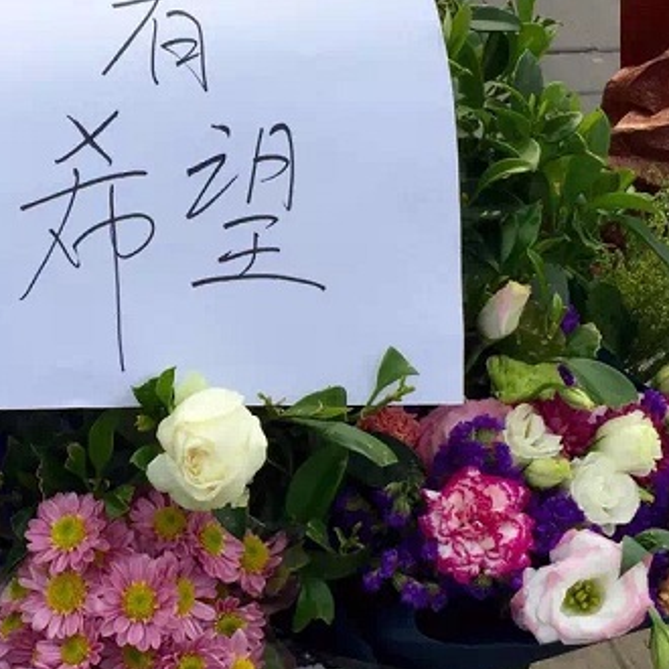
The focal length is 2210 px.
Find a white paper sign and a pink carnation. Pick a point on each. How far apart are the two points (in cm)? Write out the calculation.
White paper sign: pixel (189, 138), depth ≈ 114.2 cm
Pink carnation: pixel (481, 528), depth ≈ 115.7 cm
Difference in the image plane ≈ 25.4 cm
Depth difference = 115.7 − 114.2 = 1.5 cm
Distance = √(difference in the image plane² + depth difference²) = √(25.4² + 1.5²) = 25.4 cm
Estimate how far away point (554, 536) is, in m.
1.173
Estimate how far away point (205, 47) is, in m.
1.156
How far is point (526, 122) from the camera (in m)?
1.259
